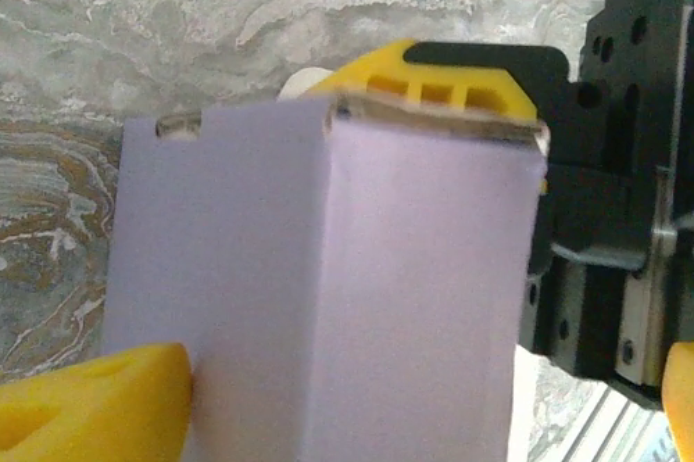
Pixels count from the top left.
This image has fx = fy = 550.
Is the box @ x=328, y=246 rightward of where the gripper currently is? No.
